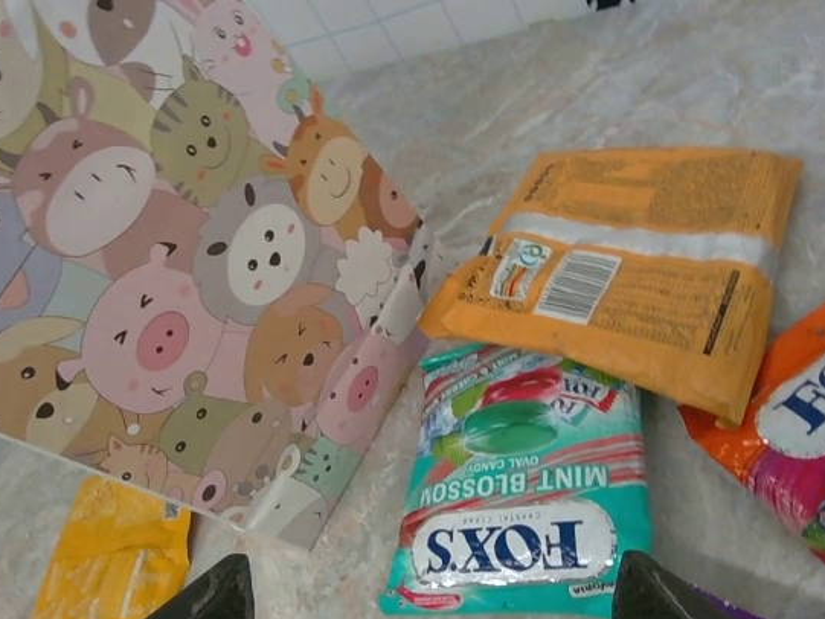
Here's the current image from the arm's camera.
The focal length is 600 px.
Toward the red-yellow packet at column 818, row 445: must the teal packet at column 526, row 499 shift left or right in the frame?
right
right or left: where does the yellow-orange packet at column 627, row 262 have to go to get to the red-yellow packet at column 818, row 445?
right
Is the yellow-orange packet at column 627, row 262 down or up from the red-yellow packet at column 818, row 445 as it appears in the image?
up
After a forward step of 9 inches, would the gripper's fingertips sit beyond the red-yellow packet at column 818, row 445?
Yes.
